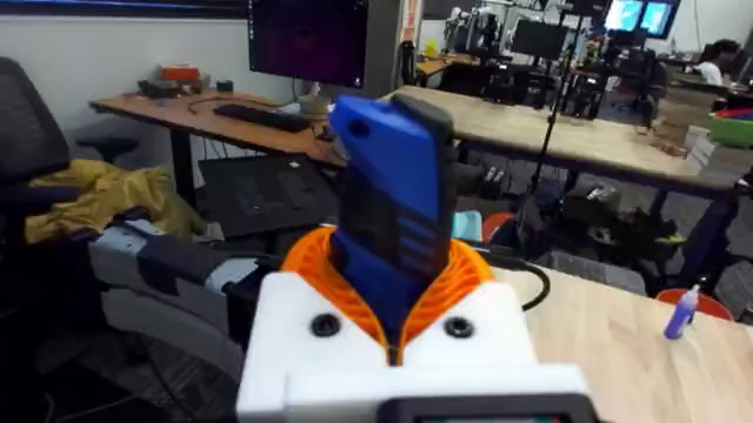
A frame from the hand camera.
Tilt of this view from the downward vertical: 60 deg
